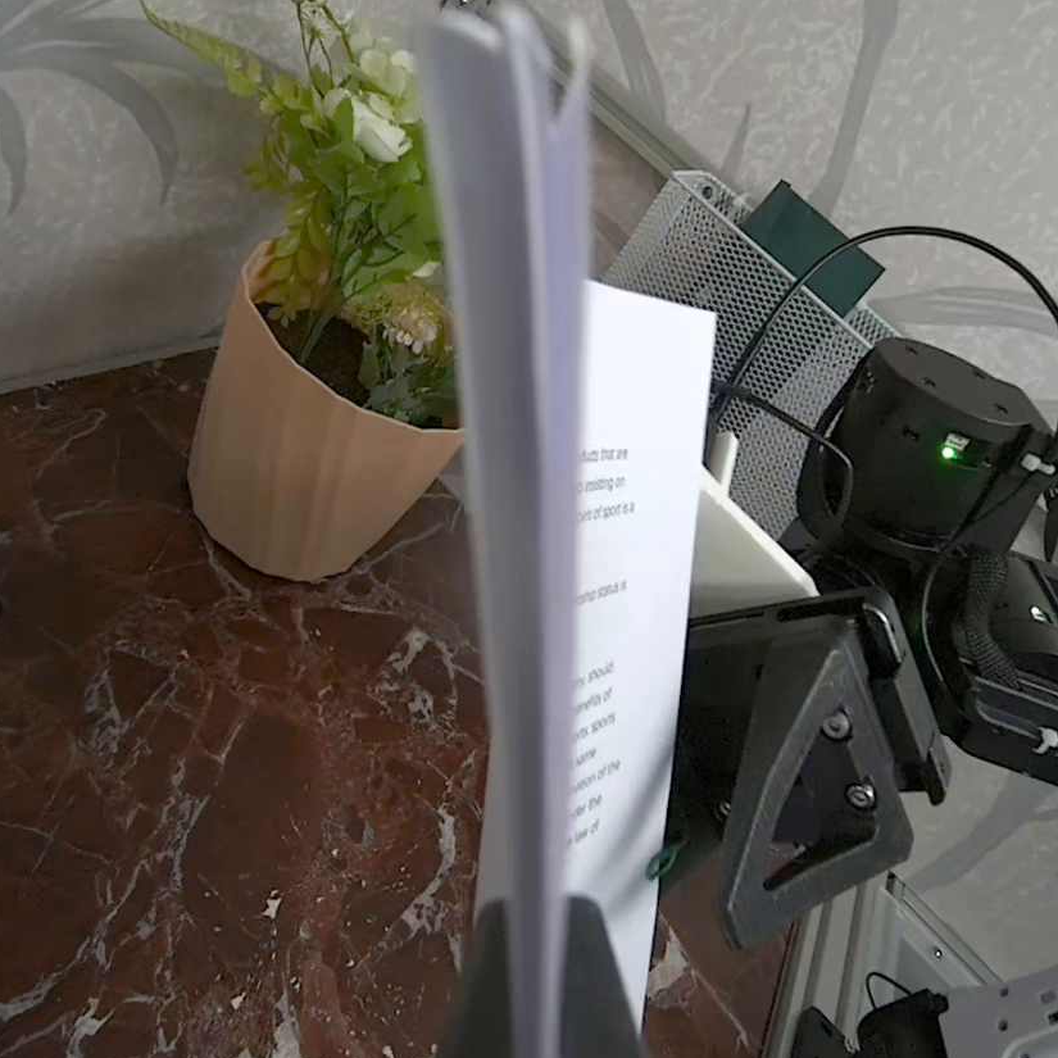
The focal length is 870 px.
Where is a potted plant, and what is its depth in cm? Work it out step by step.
Position in the image: (328, 423)
Edge pixels: (287, 73), (335, 570)
Size in the image = sqrt((335 - 287)^2 + (570 - 73)^2) = 499 px
Real size ≈ 32.9 cm
Distance = focal length * real size / size in the image = 870 * 32.9 / 499 = 57.4 cm
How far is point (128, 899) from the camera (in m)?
0.459
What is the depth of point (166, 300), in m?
0.773
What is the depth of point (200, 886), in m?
0.484
